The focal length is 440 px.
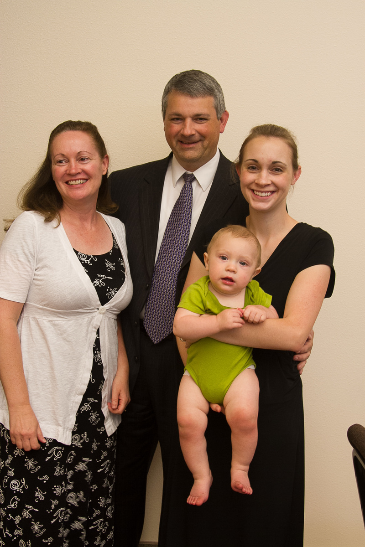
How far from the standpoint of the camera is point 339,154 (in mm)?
2311

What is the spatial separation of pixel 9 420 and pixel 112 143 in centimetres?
152

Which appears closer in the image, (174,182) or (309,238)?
(309,238)

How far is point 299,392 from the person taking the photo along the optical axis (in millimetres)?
1576

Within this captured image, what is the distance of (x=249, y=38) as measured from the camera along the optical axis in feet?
7.49

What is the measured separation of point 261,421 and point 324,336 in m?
1.09

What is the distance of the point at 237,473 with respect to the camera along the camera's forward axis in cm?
136

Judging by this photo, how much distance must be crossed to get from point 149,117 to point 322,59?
0.95 meters

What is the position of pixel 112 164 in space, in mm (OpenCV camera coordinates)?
(-394, -612, 2447)

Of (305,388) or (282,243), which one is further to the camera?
(305,388)

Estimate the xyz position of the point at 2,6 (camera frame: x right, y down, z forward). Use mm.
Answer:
(-979, -1459, 2373)

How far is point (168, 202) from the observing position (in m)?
2.02

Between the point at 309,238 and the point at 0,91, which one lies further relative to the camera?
the point at 0,91

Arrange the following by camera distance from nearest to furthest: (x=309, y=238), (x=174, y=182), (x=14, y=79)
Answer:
(x=309, y=238) < (x=174, y=182) < (x=14, y=79)

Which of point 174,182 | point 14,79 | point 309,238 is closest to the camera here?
point 309,238

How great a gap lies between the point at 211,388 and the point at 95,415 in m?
0.58

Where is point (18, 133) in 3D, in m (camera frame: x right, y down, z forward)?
(-0.91, -0.78, 2.42)

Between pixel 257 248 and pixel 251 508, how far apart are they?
89 centimetres

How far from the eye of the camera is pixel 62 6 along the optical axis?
2.35 metres

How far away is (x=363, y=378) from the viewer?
2.43 meters

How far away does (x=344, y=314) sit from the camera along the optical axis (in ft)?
7.86

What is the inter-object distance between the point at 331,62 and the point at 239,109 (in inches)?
20.5

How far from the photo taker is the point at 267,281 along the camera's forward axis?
149cm
